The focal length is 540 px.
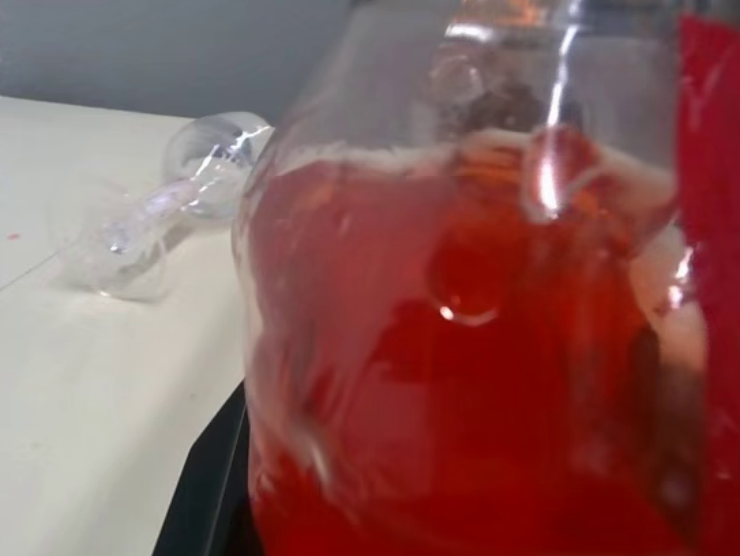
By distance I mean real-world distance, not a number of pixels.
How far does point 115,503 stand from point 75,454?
3.2 centimetres

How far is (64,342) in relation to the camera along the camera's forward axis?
0.860 ft

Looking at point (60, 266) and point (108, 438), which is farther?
point (60, 266)

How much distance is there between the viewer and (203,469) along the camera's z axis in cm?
6.4

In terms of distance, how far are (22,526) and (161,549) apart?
163mm

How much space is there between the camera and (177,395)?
236mm

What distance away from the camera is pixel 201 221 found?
0.36 m

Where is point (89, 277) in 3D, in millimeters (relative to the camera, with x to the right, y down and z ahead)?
(-153, 0, 287)

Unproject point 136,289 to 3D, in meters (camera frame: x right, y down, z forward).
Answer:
(-0.125, 0.006, 0.285)

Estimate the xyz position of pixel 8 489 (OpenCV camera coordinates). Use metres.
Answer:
(-0.132, 0.078, 0.190)

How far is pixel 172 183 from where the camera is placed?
33.2cm

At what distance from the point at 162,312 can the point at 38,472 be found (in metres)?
0.11

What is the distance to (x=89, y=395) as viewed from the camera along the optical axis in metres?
0.23

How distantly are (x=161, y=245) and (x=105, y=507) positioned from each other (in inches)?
6.27

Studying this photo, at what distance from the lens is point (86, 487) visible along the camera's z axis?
19.3 centimetres

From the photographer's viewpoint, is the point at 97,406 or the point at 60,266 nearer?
the point at 97,406

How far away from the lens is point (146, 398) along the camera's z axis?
234 millimetres

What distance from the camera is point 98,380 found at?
0.791 ft

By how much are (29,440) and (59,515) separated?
43mm
